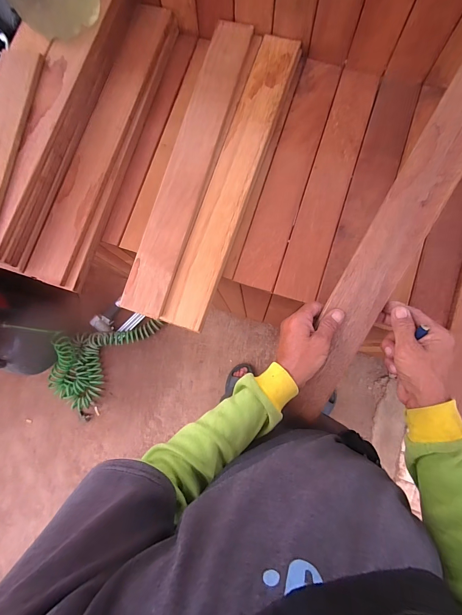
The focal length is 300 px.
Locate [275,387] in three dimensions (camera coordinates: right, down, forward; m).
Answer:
(0.052, 0.094, 0.347)

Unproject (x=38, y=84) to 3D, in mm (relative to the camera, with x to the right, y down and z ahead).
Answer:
(-292, -340, 451)

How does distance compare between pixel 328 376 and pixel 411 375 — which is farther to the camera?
pixel 328 376

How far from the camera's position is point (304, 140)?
1.647 feet

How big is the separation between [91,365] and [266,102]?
122.8cm

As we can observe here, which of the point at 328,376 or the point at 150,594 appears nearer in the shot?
the point at 150,594

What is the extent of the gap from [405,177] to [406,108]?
230 millimetres

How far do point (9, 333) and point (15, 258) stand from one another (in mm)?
731

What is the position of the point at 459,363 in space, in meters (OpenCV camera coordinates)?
(0.323, 0.079, 0.421)

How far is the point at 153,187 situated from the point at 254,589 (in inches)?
20.89

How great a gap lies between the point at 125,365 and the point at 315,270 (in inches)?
42.63

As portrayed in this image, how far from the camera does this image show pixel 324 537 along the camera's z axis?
0.208 metres

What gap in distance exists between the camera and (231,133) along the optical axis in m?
0.485

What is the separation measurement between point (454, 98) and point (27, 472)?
180.7cm

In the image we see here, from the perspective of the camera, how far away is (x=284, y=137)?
505 mm

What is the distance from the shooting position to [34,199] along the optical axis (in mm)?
456

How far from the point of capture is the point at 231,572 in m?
0.172

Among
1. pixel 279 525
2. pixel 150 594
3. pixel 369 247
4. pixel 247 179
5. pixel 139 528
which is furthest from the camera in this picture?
pixel 247 179

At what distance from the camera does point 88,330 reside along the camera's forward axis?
1330 millimetres

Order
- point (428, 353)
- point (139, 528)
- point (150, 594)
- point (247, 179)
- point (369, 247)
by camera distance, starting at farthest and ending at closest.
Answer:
point (247, 179) → point (369, 247) → point (428, 353) → point (139, 528) → point (150, 594)

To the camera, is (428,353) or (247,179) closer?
(428,353)

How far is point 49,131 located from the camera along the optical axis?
45.4cm

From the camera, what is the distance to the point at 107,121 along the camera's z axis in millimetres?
495
